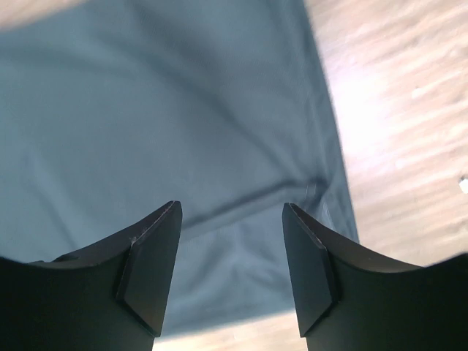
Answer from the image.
(1) how far ahead along the gripper direction is the grey cloth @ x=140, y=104
In mm, please. Reply in plain English.
Solution: Roughly 106 mm.
(2) How far do I shift left or right to line up with the grey cloth, in mm? Reply in plain English.
Solution: Probably 72 mm to the left.
